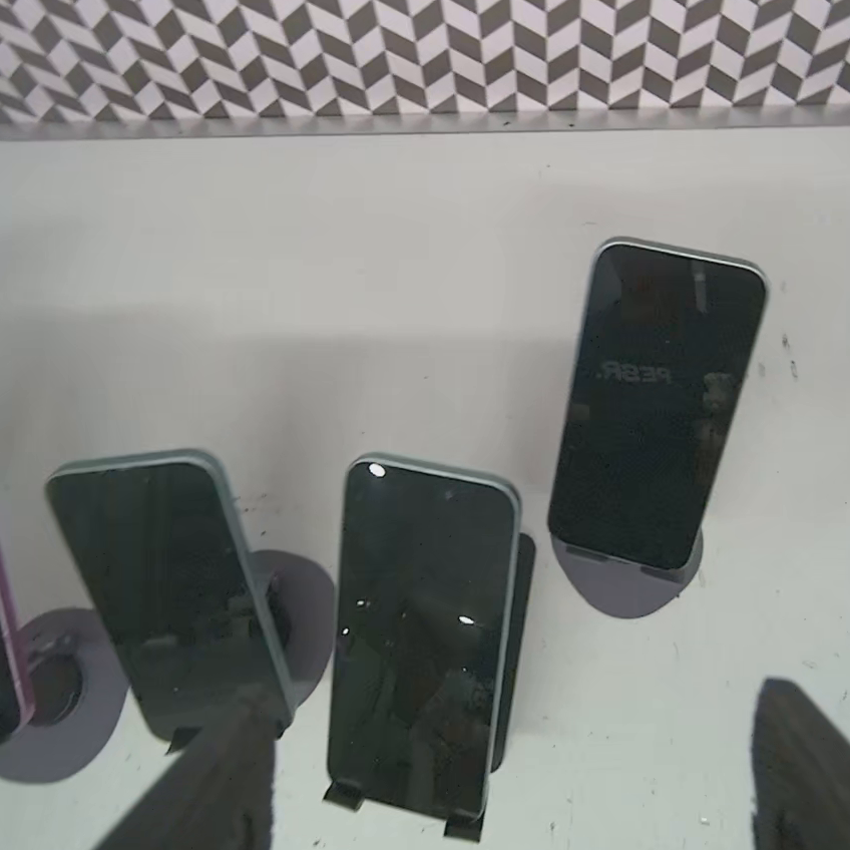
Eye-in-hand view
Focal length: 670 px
How long is the phone at (x=673, y=313), measured along its longest visible side? Answer: 5.7 inches
Grasp planning: width of the phone at (x=673, y=313)? Answer: 2.6 inches
Quick one: depth of the phone at (x=673, y=313)? Answer: 10.6 inches
